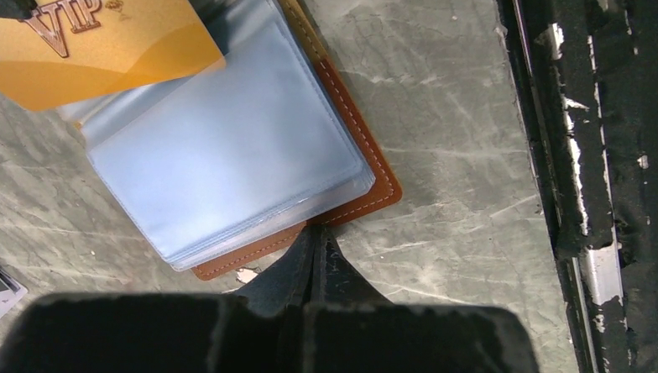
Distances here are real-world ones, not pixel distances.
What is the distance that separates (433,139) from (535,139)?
0.109ft

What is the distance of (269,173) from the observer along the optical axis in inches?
4.98

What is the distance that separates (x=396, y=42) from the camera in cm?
11.2

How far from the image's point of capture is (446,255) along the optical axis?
0.484 ft

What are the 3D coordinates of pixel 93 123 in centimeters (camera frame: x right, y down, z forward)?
(-8.5, -2.3, 13.1)

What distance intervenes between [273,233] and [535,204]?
0.099 meters

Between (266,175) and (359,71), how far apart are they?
4.7 cm

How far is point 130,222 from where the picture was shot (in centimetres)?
17.0

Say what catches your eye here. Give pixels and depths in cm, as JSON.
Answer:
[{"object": "card holder", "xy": [347, 213], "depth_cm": 14.4}, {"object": "orange VIP card", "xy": [96, 45], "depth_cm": 10.7}]

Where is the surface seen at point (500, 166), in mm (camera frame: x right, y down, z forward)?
(60, -7, 125)

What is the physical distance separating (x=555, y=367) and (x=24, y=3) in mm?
242

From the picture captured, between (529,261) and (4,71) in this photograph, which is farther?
(529,261)

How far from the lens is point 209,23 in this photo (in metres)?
0.111

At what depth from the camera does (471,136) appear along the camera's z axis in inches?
4.81

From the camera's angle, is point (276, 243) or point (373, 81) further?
point (276, 243)

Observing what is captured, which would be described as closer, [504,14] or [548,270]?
[504,14]

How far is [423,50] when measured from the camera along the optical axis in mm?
112

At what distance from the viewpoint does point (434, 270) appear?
0.152 m
